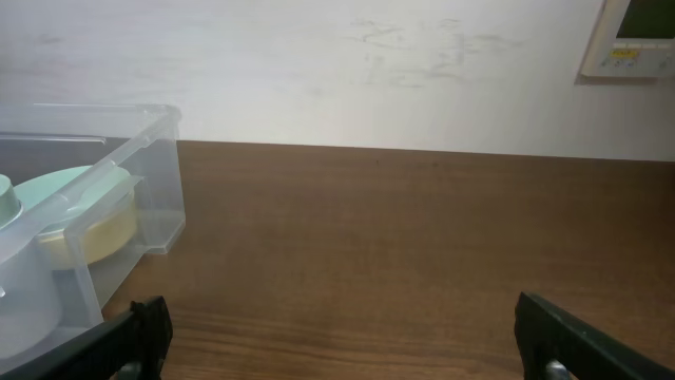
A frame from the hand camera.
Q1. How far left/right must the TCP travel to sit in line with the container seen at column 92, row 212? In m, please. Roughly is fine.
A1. Left by 0.17 m

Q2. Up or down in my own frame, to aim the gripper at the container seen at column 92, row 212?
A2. Down

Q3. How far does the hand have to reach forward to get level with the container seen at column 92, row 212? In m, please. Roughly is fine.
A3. 0.14 m

